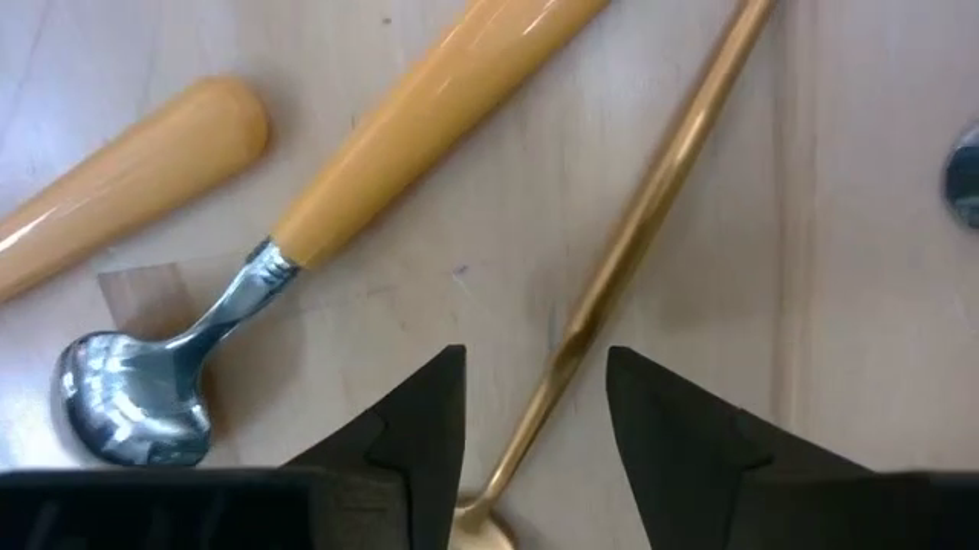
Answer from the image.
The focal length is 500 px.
1. Should I advise someone starting from the gold spoon @ (692, 129) to search to the right in the image for the thin handle @ (508, 32)?
no
2. Between the gold spoon @ (692, 129) and the thin handle @ (508, 32), which would min() with key set to pixel x return, the gold spoon @ (692, 129) or the thin handle @ (508, 32)?
the thin handle
